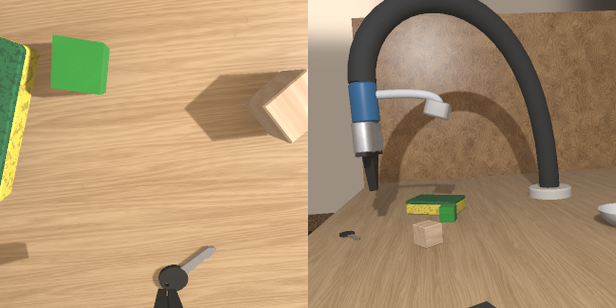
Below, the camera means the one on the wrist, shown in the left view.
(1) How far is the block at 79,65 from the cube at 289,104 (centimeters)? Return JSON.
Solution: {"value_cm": 11.4}
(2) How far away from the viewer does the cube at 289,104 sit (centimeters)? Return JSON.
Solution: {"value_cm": 14.6}
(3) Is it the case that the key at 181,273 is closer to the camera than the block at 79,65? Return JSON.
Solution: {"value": false}
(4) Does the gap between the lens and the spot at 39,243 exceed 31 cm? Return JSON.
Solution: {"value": false}
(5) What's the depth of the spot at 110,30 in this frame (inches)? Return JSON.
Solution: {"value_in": 6.2}
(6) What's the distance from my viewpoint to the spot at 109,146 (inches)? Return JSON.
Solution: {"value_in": 6.9}
